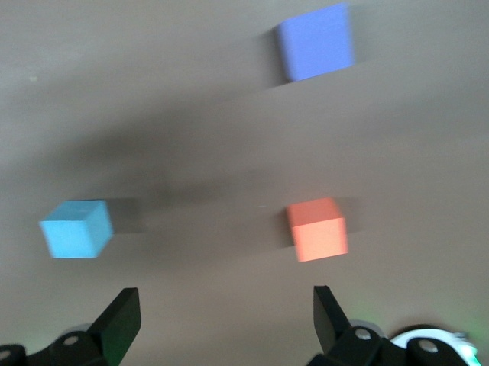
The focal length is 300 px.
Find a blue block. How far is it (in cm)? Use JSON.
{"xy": [77, 229], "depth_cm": 38.6}
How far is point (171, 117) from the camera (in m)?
0.382
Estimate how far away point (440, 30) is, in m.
0.338
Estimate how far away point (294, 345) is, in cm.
57.1
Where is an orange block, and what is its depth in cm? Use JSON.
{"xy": [316, 220], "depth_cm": 38.8}
